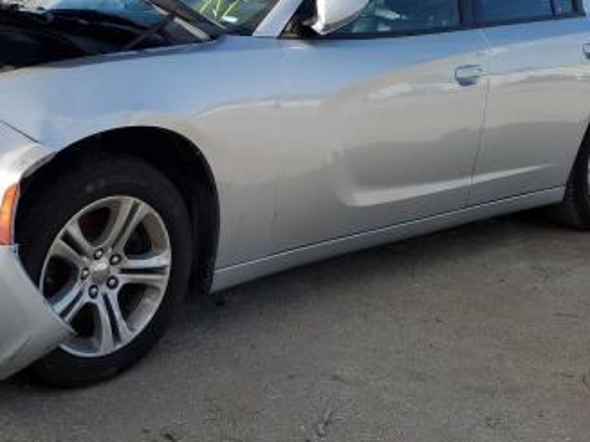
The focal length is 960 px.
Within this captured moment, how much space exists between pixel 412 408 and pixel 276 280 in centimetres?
124

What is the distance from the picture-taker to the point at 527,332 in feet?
13.6

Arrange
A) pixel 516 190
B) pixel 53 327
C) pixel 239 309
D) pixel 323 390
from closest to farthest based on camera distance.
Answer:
pixel 53 327
pixel 323 390
pixel 239 309
pixel 516 190

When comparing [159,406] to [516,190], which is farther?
[516,190]

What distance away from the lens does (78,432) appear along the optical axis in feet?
9.97

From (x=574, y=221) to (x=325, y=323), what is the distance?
82.4 inches

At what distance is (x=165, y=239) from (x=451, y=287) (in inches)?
67.4

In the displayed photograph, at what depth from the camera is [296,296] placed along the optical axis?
170 inches

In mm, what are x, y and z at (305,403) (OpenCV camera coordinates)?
(33, 620, 3365)

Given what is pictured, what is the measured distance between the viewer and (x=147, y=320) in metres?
3.42

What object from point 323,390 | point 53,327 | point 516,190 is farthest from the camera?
point 516,190

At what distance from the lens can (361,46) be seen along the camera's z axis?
4.02 metres

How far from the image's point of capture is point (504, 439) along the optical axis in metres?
3.25

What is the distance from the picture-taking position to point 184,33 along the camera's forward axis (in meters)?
3.55

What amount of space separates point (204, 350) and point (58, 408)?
0.70 m

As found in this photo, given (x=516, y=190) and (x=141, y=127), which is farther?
(x=516, y=190)

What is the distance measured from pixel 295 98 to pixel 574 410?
1473mm

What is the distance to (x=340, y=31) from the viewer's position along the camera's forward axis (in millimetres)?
3962

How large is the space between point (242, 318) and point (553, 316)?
4.47 ft

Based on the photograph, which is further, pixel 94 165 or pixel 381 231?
pixel 381 231

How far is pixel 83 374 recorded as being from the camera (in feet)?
10.7

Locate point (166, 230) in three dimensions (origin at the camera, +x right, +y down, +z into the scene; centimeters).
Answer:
(-45, 3, 335)

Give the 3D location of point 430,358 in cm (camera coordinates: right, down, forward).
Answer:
(51, 52, 381)
